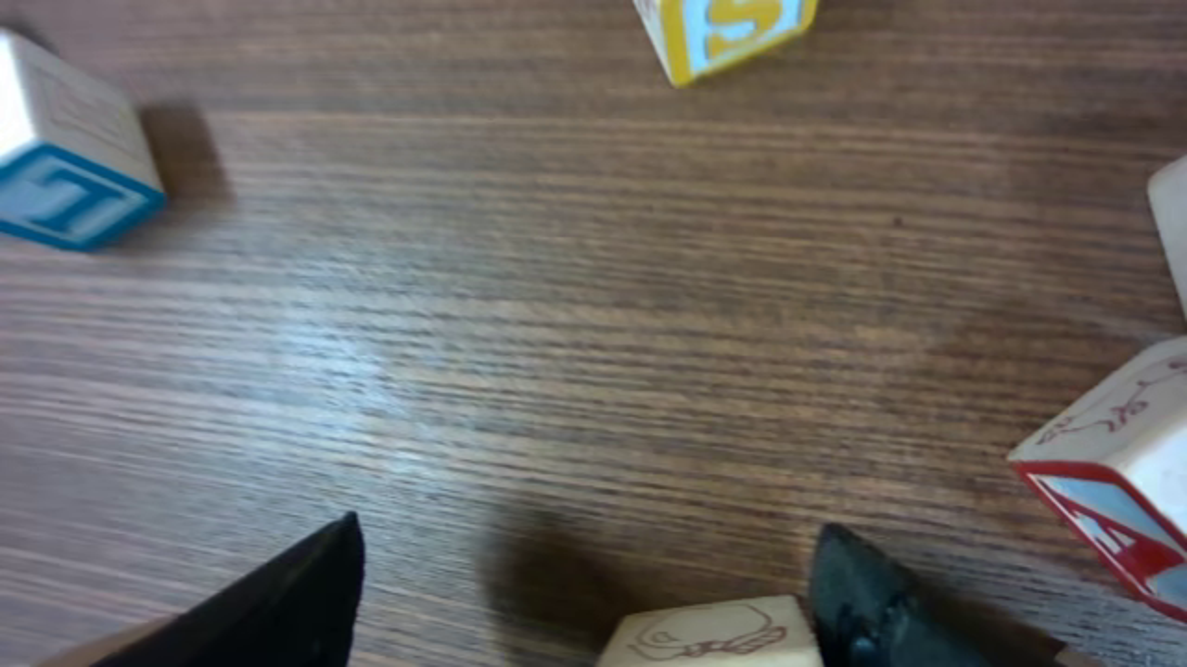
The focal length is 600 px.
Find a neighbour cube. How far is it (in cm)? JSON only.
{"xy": [80, 182], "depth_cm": 13.5}
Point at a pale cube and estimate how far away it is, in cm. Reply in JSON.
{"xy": [752, 632], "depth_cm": 8.7}
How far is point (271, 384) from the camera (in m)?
0.136
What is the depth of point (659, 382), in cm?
11.8
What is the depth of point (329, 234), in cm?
14.0
